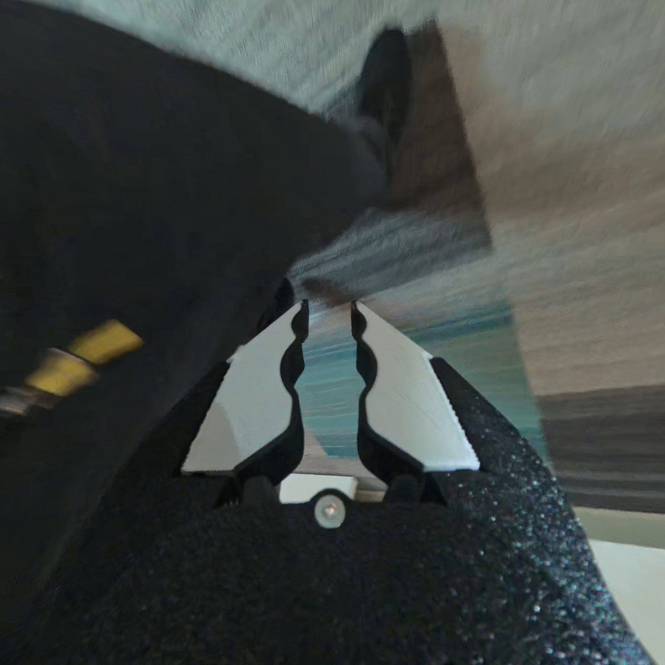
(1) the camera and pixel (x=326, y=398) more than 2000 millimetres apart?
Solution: No
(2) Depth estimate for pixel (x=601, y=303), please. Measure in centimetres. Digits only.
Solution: 64.5
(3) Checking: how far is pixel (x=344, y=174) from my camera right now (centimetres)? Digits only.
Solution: 34.4
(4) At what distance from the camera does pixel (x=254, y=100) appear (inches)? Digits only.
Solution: 8.3
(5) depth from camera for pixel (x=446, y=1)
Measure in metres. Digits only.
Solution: 0.471
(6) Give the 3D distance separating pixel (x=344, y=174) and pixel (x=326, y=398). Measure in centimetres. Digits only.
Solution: 96.1
